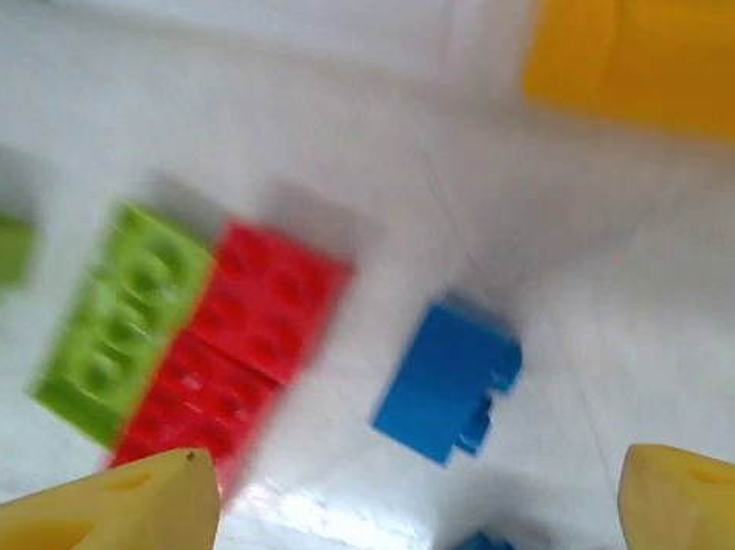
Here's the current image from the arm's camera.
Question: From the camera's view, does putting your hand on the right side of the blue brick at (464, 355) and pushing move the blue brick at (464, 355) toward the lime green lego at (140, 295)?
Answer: Yes.

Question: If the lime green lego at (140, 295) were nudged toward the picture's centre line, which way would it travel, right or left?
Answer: Right.

